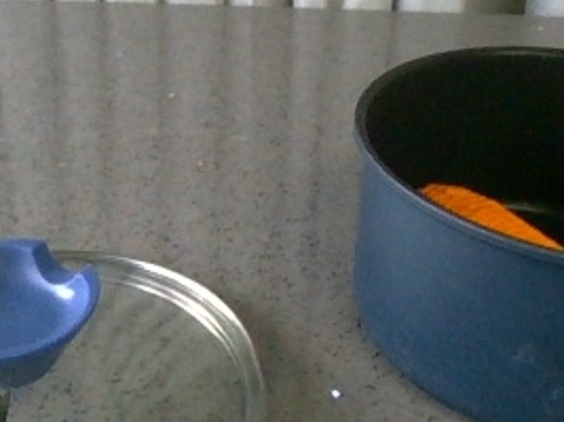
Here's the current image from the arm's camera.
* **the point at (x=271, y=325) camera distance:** 347mm
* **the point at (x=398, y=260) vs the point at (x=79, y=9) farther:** the point at (x=79, y=9)
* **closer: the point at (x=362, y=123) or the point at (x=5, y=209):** the point at (x=362, y=123)
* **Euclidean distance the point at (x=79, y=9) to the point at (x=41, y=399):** 443mm
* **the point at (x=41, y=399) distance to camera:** 304mm
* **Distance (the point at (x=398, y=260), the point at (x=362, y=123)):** 53mm
